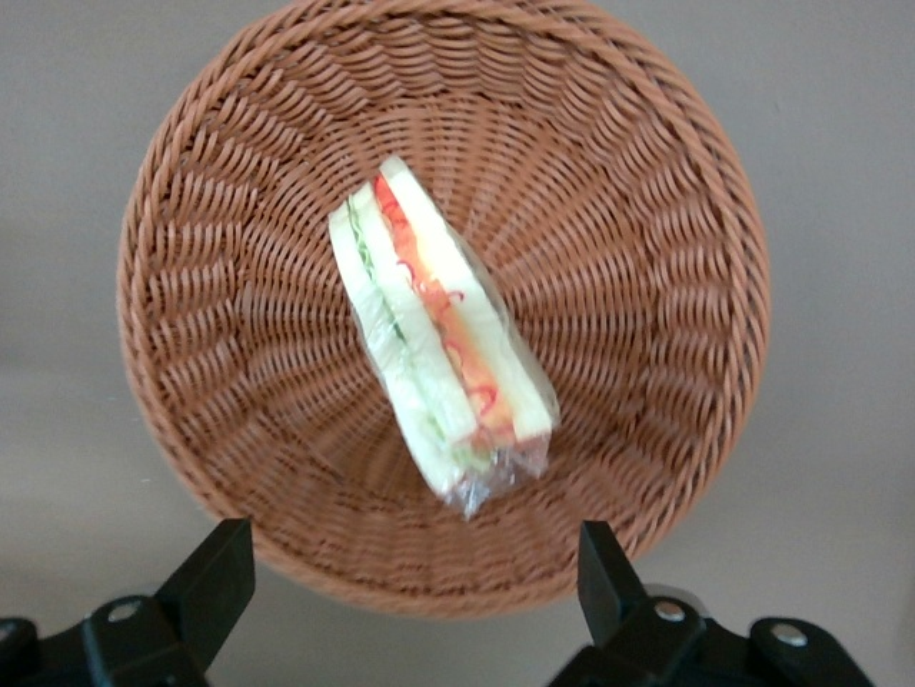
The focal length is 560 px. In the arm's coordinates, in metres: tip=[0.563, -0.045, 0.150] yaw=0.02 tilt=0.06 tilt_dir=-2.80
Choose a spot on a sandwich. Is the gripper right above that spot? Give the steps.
Sandwich: at (436, 349)
Where the gripper would land: (427, 496)
Offset right in the image ≈ 0.001 m
Offset up in the image ≈ 0.045 m
Image right, in the arm's axes = (cos(yaw), sin(yaw)) = (cos(0.02), sin(0.02)) = (1.000, 0.020)
Image up, in the arm's axes = (-sin(yaw), cos(yaw)) = (-0.020, 1.000)
Move = offset right × image right + offset up × image up = 0.001 × (1.000, 0.020) + 0.045 × (-0.020, 1.000) = (0.000, 0.045) m
New position = tip + move = (0.563, -0.045) + (0.000, 0.045) = (0.563, 0.000) m
Distance to move = √(0.000² + 0.045²) = 0.045 m
Lined up (within 0.02 m)? 0.045 ≥ 0.02, so no
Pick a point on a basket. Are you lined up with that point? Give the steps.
Basket: at (216, 286)
Where the gripper would land: (427, 496)
Offset right in the image ≈ -0.119 m
Offset up in the image ≈ 0.063 m
Image right, in the arm's axes = (cos(yaw), sin(yaw)) = (cos(0.02), sin(0.02)) = (1.000, 0.020)
Image up, in the arm's axes = (-sin(yaw), cos(yaw)) = (-0.020, 1.000)
Move = offset right × image right + offset up × image up = -0.119 × (1.000, 0.020) + 0.063 × (-0.020, 1.000) = (-0.120, 0.061) m
New position = tip + move = (0.563, -0.045) + (-0.120, 0.061) = (0.443, 0.016) m
Distance to move = √((-0.120)² + 0.061²) = 0.135 m
Lined up (within 0.02 m)? 0.135 ≥ 0.02, so no
